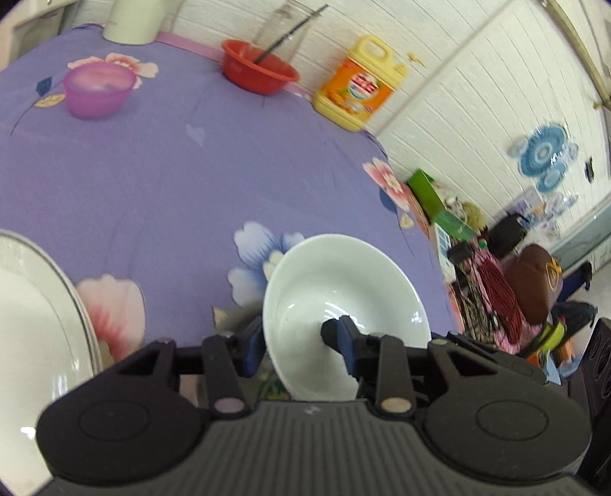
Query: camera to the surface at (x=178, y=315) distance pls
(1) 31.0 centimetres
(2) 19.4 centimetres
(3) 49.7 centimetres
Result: (2) 19.4 centimetres
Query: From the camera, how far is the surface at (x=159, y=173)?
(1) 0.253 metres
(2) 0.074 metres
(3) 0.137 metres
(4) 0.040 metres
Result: (1) 0.253 metres
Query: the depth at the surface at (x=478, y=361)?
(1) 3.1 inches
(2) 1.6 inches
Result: (1) 3.1 inches
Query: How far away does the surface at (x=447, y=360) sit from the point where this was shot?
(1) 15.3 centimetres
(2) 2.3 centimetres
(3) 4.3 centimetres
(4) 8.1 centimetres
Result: (4) 8.1 centimetres
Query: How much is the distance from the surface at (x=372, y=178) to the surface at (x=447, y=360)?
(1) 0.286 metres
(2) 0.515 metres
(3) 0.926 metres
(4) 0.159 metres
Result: (2) 0.515 metres
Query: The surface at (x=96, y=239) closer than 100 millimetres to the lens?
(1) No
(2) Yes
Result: (1) No
